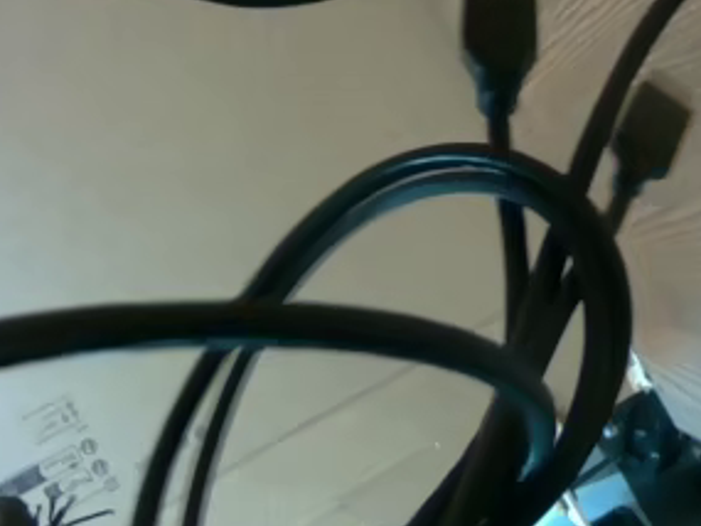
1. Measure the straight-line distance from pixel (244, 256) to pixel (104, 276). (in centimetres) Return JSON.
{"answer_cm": 14.5}
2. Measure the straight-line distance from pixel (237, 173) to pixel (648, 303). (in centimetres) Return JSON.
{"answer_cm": 44.3}
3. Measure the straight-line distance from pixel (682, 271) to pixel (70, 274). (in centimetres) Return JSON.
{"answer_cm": 61.1}
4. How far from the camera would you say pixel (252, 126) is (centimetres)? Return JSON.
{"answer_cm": 86.7}
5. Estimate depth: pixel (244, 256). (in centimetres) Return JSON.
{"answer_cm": 86.8}
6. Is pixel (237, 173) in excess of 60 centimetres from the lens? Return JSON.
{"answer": true}
